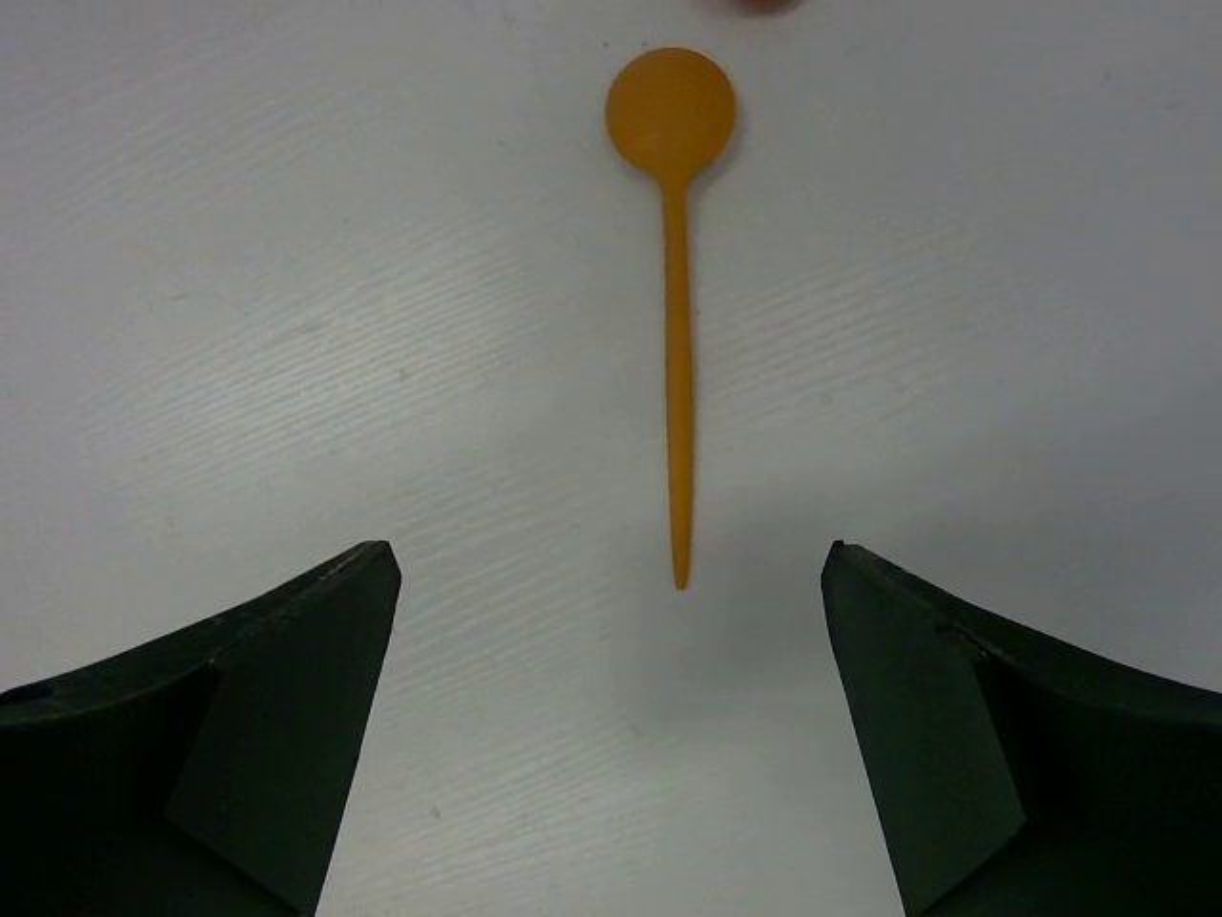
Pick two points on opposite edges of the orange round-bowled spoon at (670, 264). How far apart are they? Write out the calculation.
Real size ≈ 14.1 cm
Edges: (670, 48), (670, 486)
Size in pixels = 486 - 48 = 438 px
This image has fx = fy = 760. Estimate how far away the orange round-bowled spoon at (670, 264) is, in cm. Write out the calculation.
Distance from the camera = focal length · real size / size in pixels = 760 · 14.1 / 438 = 24.5 cm
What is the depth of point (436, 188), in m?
0.253
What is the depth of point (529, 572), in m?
0.260
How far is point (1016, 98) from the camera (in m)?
0.234
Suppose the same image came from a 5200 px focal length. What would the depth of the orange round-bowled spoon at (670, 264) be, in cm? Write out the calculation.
Distance from the camera = focal length · real size / size in pixels = 5200 · 14.1 / 438 = 167.4 cm
